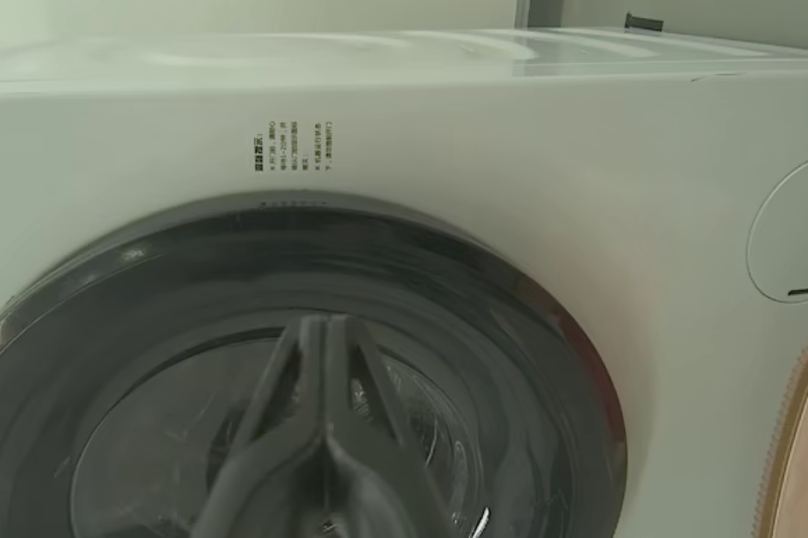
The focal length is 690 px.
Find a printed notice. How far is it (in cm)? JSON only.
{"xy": [290, 142], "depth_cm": 40.3}
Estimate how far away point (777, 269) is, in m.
0.487
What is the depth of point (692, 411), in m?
0.528
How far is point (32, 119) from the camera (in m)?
0.377
